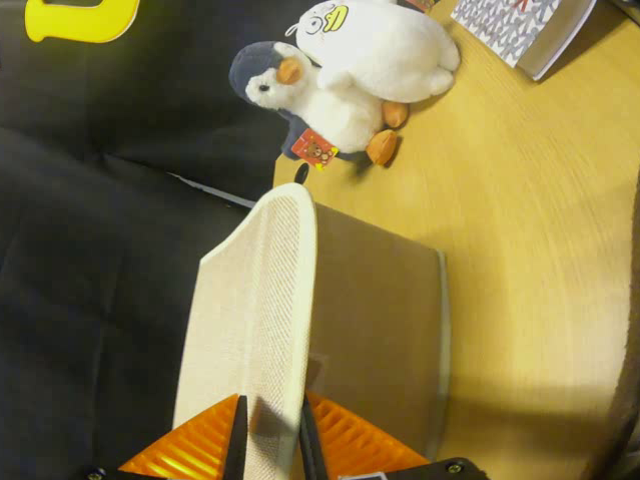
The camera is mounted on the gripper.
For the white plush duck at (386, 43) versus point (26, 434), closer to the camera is the white plush duck at (386, 43).
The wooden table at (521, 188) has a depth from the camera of 24.0 cm.
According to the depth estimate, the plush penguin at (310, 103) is 37.1 cm from the camera.
